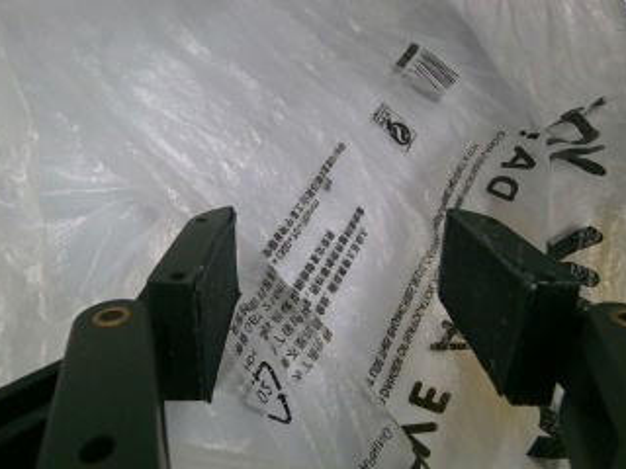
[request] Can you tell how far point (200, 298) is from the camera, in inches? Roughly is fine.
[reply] About 3 in.
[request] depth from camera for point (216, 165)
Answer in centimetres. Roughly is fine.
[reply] About 14 cm.
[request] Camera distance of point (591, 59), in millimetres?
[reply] About 222 mm.
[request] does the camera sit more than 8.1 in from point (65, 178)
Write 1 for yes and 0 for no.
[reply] 0
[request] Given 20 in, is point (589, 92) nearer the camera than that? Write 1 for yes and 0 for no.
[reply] 1
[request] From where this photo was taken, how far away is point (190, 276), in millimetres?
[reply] About 71 mm.
